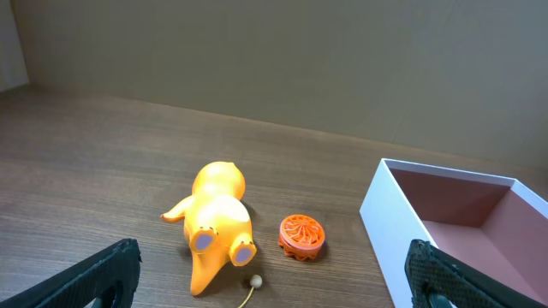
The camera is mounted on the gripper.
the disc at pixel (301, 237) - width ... 5.2 cm.
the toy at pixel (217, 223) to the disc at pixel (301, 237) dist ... 10.7 cm.
